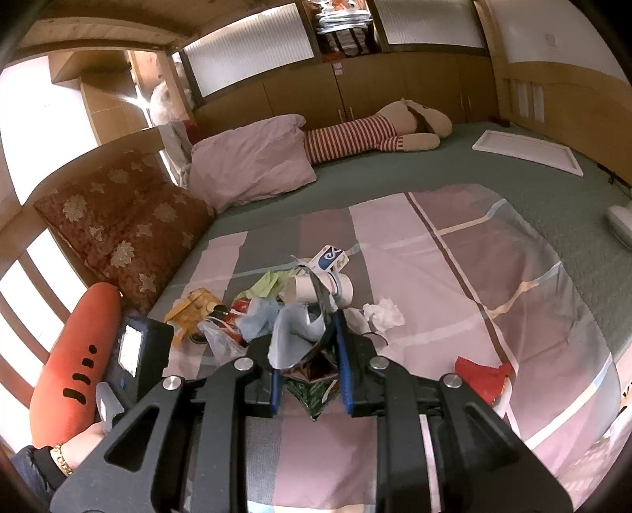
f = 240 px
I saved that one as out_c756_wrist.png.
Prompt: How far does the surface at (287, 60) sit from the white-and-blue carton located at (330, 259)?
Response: Roughly 1266 millimeters.

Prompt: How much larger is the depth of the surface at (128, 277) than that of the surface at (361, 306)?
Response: 111 millimeters.

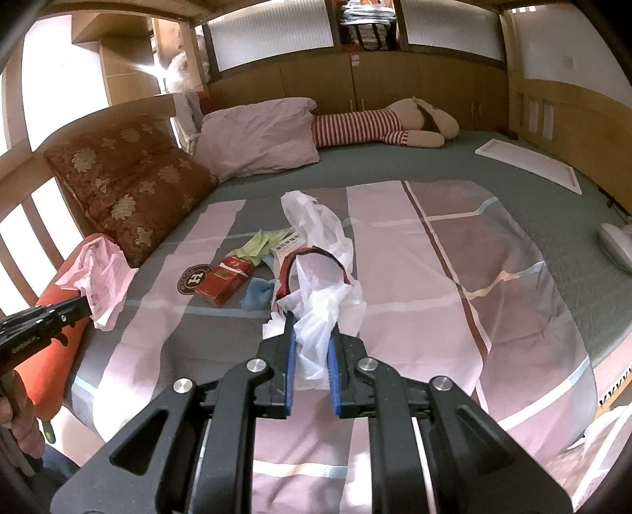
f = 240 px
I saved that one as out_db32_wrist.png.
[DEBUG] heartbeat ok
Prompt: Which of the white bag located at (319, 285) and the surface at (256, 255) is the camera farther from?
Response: the surface at (256, 255)

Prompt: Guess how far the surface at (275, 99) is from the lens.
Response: It's 1147 millimeters away.

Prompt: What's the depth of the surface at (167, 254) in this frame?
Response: The camera is 511 millimeters from the surface at (167, 254).

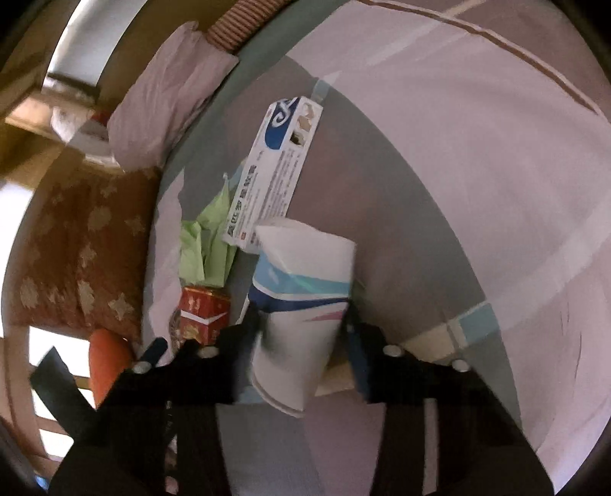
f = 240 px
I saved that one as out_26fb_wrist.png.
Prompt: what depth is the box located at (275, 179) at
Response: It's roughly 169 millimeters from the lens.

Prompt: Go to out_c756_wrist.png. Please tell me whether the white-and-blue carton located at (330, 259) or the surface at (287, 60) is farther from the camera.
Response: The surface at (287, 60) is the farther one.

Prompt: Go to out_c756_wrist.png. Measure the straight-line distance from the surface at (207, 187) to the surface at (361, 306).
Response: approx 740 millimeters

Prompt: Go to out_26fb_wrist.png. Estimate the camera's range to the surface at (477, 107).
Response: 94 millimeters or so.

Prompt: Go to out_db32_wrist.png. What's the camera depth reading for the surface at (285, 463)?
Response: The depth is 173 millimeters.

